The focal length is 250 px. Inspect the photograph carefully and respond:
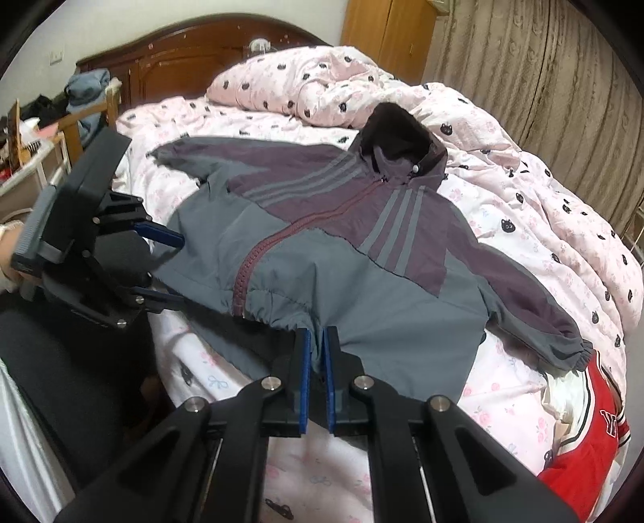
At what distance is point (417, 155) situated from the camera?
1.376 feet

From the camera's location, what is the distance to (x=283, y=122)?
665mm

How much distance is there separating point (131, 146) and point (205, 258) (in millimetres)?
520

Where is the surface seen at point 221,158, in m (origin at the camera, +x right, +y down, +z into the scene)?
(-0.153, -0.179, 0.352)

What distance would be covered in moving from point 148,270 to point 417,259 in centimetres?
30.0

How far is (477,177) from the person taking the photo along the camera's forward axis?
0.416 metres

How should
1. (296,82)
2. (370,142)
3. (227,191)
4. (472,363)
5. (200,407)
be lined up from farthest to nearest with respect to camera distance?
(296,82) > (370,142) > (227,191) > (472,363) > (200,407)

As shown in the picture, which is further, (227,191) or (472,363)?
(227,191)

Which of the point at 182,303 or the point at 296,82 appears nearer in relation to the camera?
the point at 182,303

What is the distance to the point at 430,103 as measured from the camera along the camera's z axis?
0.465m

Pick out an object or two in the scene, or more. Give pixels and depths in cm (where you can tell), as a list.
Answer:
- jacket [322,258]: 19.9 cm
- bed [543,201]

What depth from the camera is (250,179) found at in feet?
1.004

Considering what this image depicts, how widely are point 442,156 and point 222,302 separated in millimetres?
447

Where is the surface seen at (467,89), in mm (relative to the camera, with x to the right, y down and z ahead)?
(1273, -1511, 1362)

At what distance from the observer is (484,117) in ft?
1.361

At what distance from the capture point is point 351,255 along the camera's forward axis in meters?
0.214

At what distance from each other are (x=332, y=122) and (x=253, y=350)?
670 millimetres

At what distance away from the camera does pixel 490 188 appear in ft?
1.330
